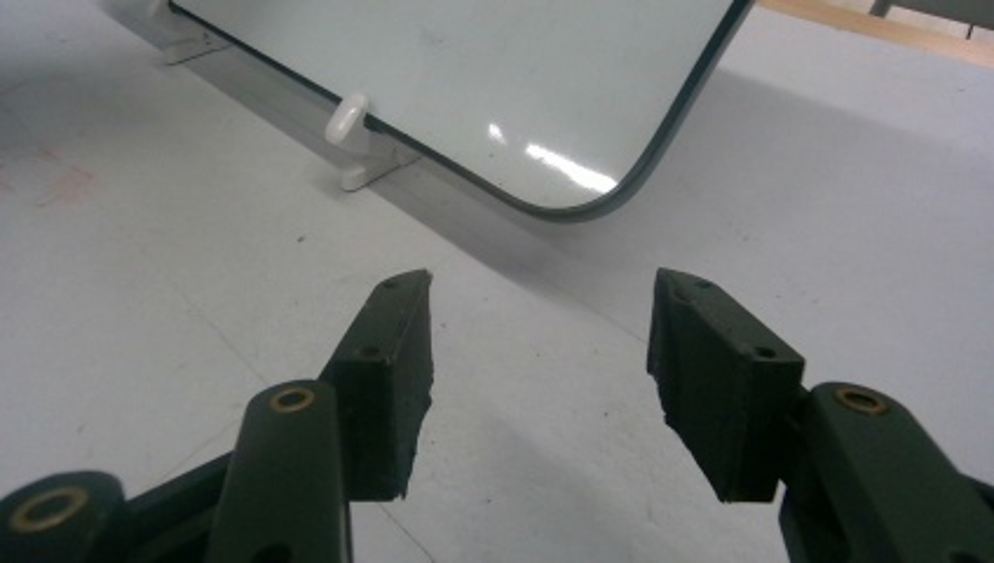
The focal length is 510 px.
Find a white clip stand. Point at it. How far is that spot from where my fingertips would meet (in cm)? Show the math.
Where the fingertips would meet: pixel (536, 310), depth ~ 11.2 cm
White clip stand: pixel (380, 155), depth ~ 21.7 cm
Ahead = object depth - fingertip depth = 21.7 - 11.2 = 10.5 cm
Right of the fingertips ~ -5.8 cm
Down from the fingertips ~ -6.0 cm
Total distance = sqrt(ahead**2 + right**2 + down**2) = sqrt(10.5**2 + (-5.8)**2 + (-6.0)**2) = 13.4 cm
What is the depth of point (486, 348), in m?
0.168
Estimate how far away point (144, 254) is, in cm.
19.4
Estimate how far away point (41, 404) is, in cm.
15.4
